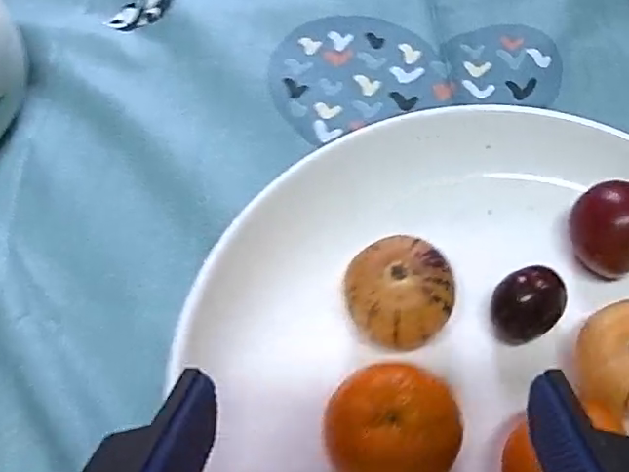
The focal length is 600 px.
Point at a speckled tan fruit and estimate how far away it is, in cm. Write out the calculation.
Location: (398, 292)
Opposite edges: (375, 243), (426, 344)
Size in the image = √((426 - 375)² + (344 - 243)²) = 113 px
Real size ≈ 4.1 cm
Distance from the camera = focal length · real size / size in the image = 600 · 4.1 / 113 = 21.8 cm
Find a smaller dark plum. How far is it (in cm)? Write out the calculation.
Location: (528, 302)
Opposite edges: (514, 272), (540, 335)
Size in the image = √((540 - 514)² + (335 - 272)²) = 68 px
Real size ≈ 2.6 cm
Distance from the camera = focal length · real size / size in the image = 600 · 2.6 / 68 = 22.9 cm
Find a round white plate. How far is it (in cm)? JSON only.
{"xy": [271, 228], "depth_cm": 23.4}
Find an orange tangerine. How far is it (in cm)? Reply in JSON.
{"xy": [393, 429], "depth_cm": 17.4}
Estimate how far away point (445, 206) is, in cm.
26.1
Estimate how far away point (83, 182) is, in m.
0.277
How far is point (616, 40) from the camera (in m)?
0.347
